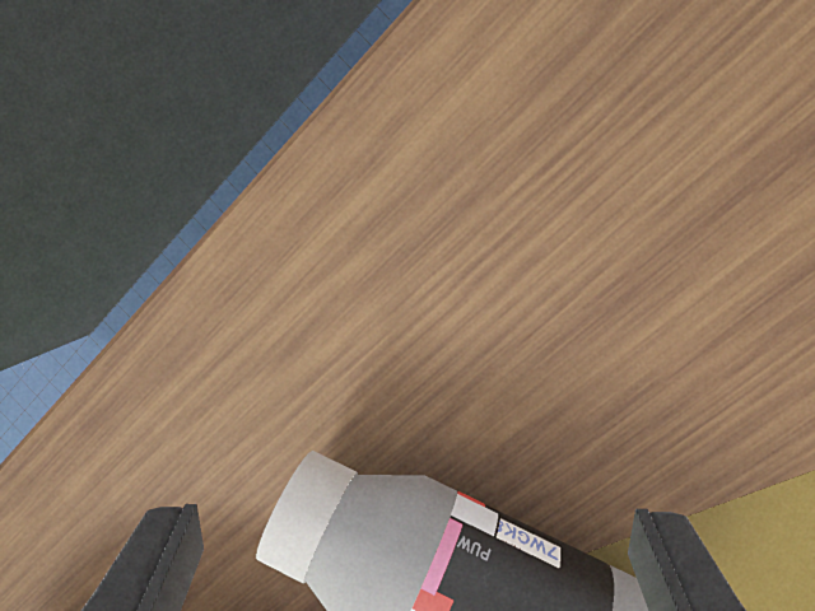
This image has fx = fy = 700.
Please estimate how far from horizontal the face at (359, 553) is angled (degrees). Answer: approx. 38 degrees
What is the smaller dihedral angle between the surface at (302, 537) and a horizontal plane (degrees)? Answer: approx. 16 degrees
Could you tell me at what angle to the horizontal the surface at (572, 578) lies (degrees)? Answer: approx. 74 degrees
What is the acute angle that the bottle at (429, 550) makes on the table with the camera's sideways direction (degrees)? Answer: approx. 22 degrees
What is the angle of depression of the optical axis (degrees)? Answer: approx. 71 degrees
